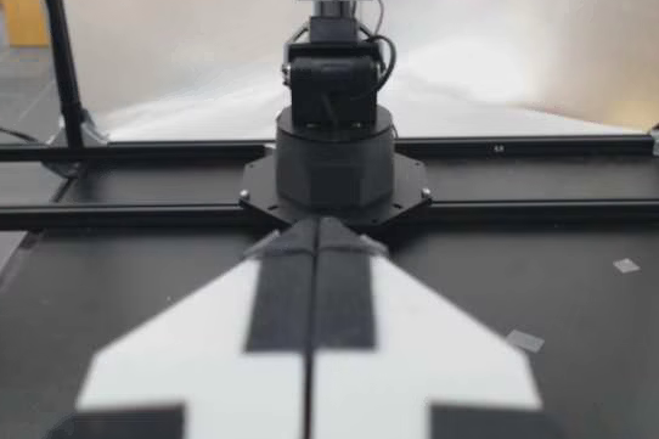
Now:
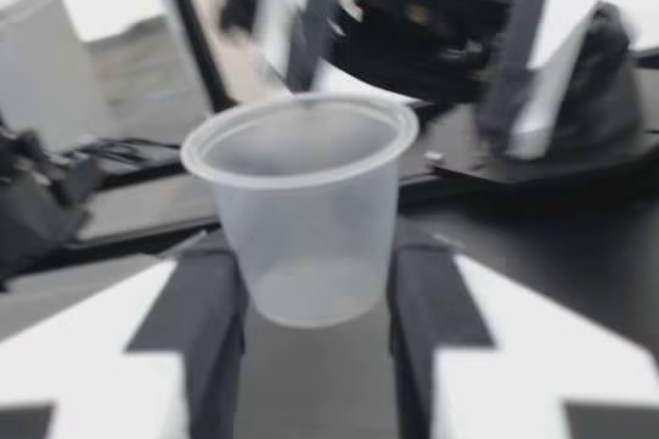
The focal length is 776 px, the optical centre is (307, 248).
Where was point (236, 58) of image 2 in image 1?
[89, 72]
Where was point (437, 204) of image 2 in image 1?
[240, 229]
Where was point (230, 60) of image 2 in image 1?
[84, 73]
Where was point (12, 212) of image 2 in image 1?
out of view
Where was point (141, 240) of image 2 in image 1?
out of view
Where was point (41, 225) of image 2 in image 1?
out of view
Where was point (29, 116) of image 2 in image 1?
out of view
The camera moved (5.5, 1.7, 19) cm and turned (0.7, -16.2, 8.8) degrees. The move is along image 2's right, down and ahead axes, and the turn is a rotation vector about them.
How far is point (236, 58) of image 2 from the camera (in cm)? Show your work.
Same point in image 1: (89, 72)
Lens distortion: small
Without the rotation = (89, 72) rotated by (-0.7, 16.2, -8.8) degrees = (291, 106)
Parallax in x = 291 - 236 = 55 px
Pixels from centre = 291 - 307 = -16 px
Depth = (focal length · move right - pixels from centre · move ahead) / parallax = (776 · 5.5 - (-16) · 19) / 55 = (4268 - (-304)) / 55 = 4572 / 55 = 83.1 cm
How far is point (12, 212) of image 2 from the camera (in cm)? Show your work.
Same point in image 1: out of view, so can't triangulate
Depth by eye ≈ 71.3 cm
